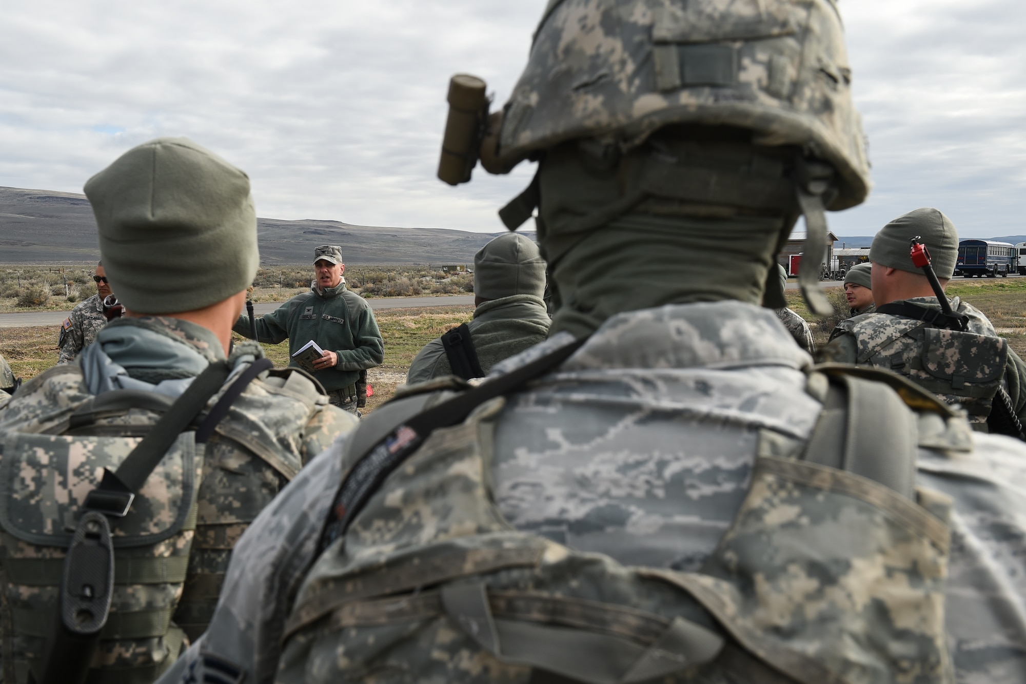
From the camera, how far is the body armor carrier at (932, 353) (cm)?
270cm
